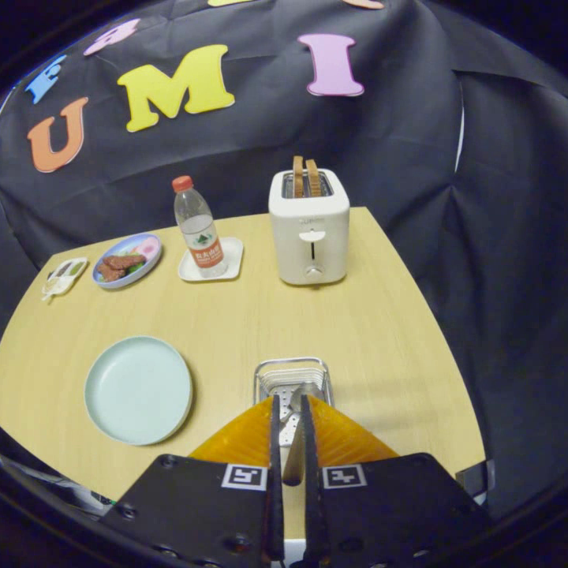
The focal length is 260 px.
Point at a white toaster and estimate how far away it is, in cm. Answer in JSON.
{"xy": [308, 218], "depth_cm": 34.8}
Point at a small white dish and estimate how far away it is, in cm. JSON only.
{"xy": [232, 243], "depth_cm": 57.6}
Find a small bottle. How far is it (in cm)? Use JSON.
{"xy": [193, 214], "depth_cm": 38.7}
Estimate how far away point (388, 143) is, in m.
0.62
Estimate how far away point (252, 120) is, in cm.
56.1
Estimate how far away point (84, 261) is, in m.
0.57
